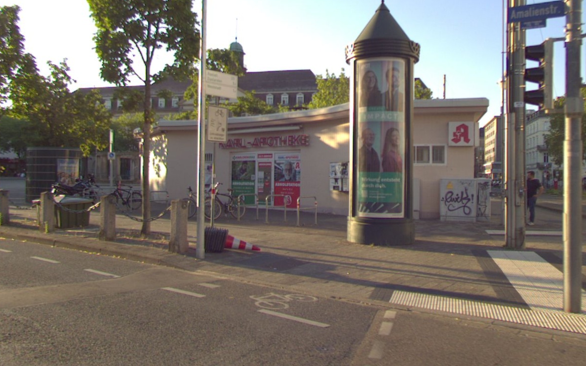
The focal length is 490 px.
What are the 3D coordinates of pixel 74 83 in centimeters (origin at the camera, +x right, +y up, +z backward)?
(-1285, 566, -2916)

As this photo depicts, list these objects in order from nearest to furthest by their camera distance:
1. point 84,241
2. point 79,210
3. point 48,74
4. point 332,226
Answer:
point 84,241, point 79,210, point 332,226, point 48,74

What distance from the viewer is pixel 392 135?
10539 mm

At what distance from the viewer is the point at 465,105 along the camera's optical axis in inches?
634

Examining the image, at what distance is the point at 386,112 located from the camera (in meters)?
10.5

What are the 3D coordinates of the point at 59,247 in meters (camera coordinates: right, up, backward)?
(-5.20, -1.39, -11.22)

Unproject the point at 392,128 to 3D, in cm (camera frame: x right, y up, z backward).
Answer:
(214, 114, -1052)

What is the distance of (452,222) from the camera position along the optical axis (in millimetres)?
15231

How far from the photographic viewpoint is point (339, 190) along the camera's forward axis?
18.5 m

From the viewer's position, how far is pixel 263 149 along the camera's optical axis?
2181 cm

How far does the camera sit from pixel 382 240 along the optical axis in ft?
34.5

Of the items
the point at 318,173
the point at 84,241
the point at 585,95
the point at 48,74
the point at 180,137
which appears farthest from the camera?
the point at 48,74

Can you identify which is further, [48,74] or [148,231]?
[48,74]

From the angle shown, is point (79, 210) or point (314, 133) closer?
point (79, 210)

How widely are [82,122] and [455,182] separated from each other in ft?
80.7

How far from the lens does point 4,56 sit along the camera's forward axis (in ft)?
56.3

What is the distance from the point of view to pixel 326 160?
19173mm

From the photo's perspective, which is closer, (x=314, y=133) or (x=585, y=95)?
(x=585, y=95)

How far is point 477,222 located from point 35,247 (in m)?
12.2

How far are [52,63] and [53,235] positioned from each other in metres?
20.1

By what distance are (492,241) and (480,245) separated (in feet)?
2.62

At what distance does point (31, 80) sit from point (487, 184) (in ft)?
53.8

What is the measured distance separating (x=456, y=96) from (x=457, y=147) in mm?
1669
